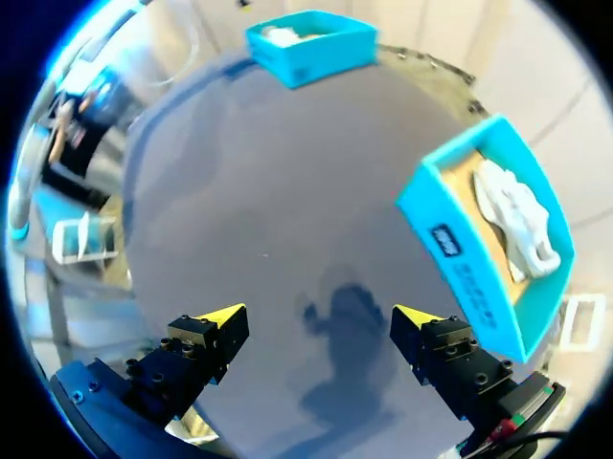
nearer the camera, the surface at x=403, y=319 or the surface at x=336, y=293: The surface at x=403, y=319.
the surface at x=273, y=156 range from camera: 38.9 cm.
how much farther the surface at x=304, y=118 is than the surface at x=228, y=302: 7.5 cm.
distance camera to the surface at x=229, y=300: 33.3 cm.
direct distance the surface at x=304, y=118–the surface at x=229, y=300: 42.0 cm.
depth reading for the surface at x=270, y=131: 40.6 cm.
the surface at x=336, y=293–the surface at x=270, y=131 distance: 37.0 cm.
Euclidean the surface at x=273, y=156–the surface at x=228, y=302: 30.4 cm.
